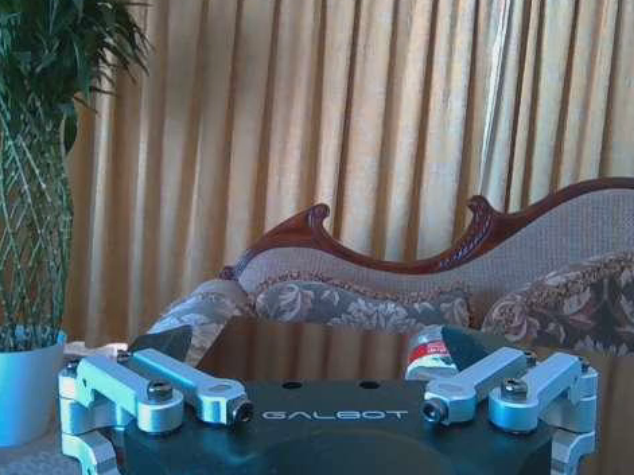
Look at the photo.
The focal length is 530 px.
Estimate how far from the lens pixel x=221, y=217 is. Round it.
approx. 98in
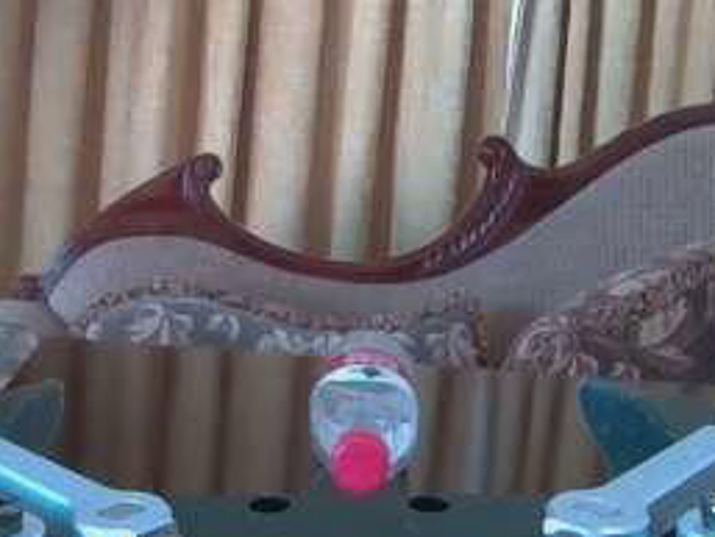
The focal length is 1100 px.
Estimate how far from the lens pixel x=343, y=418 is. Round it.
approx. 26in
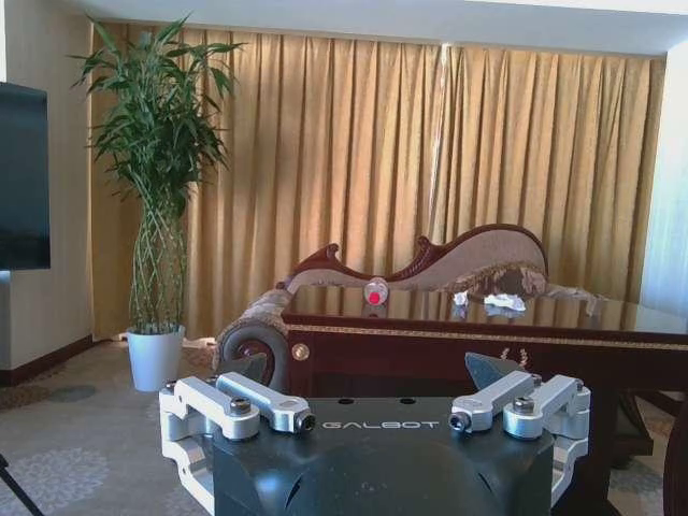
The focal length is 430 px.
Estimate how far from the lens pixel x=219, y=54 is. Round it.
approx. 119in
